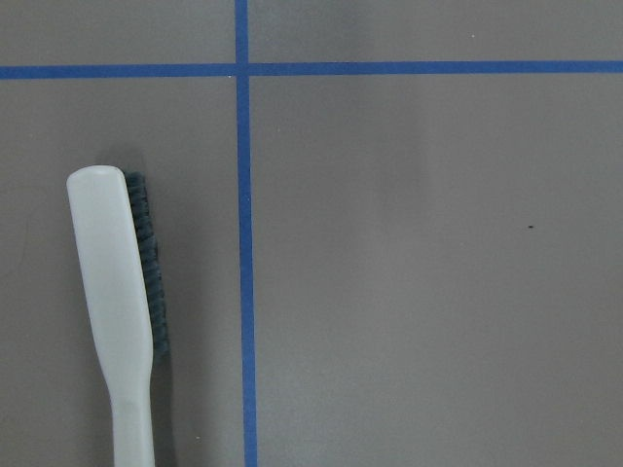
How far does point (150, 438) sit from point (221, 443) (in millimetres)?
71

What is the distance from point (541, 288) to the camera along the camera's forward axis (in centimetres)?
36.6

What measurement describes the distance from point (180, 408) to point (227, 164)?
0.638ft

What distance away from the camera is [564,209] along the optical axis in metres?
0.367

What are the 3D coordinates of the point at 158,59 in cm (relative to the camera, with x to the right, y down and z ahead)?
(-12.1, -13.5, 35.3)

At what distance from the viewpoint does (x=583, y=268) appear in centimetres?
36.7

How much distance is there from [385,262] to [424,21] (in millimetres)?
196

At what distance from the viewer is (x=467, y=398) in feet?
1.188

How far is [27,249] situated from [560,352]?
0.431m

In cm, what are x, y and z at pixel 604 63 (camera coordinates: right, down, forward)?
(24.1, -13.9, 37.0)

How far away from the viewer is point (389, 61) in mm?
361

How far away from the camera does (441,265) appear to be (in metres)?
0.362

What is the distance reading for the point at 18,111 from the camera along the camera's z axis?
1.144ft

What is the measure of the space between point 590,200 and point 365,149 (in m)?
0.190

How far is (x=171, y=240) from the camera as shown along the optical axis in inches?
13.92

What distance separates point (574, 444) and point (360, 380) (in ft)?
0.604

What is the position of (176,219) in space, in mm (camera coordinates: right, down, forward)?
(-107, -10, 354)

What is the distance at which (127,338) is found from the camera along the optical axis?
0.300 metres
